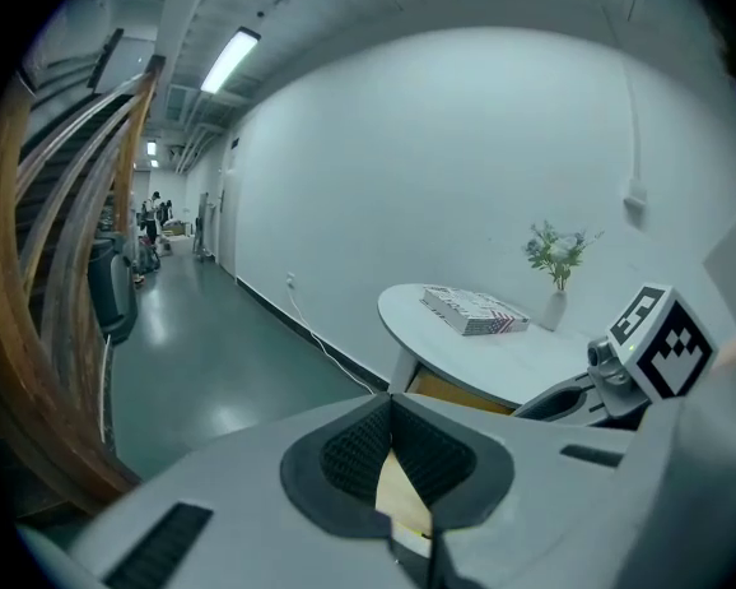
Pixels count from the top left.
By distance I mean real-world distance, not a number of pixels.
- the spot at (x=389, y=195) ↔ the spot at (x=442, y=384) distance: 32.2 inches
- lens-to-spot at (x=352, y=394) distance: 39.8 inches
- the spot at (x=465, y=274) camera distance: 28.0 inches
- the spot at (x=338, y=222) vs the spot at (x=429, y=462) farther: The spot at (x=338, y=222)
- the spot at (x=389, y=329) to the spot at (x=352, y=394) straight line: 34.8 inches
